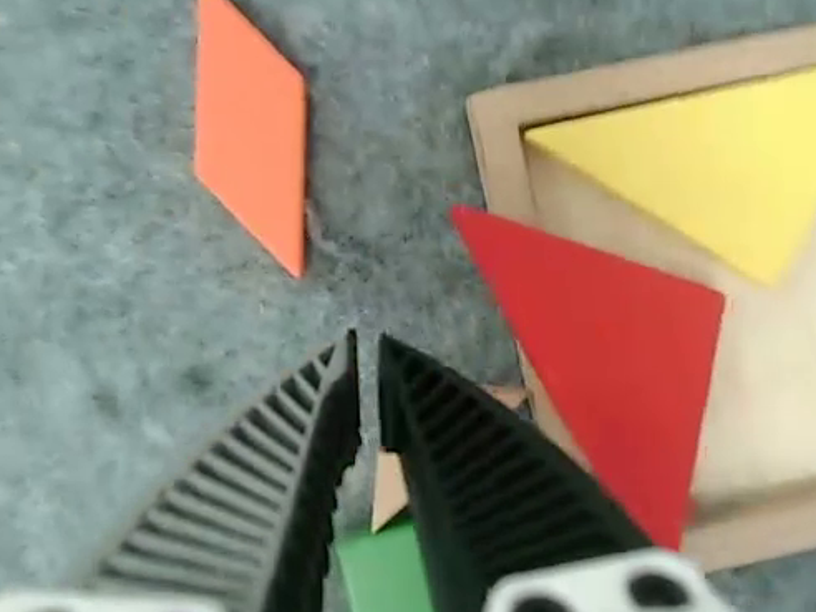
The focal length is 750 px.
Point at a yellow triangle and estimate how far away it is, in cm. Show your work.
Position in the image: (737, 160)
Endpoints: (715, 87), (757, 279)
Size in the image = sqrt((757 - 715)**2 + (279 - 87)**2) = 197 px
True size ~ 4.1 cm
Distance = focal length * true size / size in the image = 750 * 4.1 / 197 = 15.6 cm
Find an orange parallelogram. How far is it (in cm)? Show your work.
Position in the image: (254, 125)
Endpoints: (194, 128), (309, 128)
Size in the image = 309 - 194 = 115 px
True size ~ 2.5 cm
Distance = focal length * true size / size in the image = 750 * 2.5 / 115 = 16.3 cm
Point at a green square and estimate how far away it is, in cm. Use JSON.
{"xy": [390, 602], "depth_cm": 16.0}
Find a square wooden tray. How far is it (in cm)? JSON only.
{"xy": [491, 136], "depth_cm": 16.2}
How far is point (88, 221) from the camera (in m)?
0.173
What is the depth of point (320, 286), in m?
0.174
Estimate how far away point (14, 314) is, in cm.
17.5
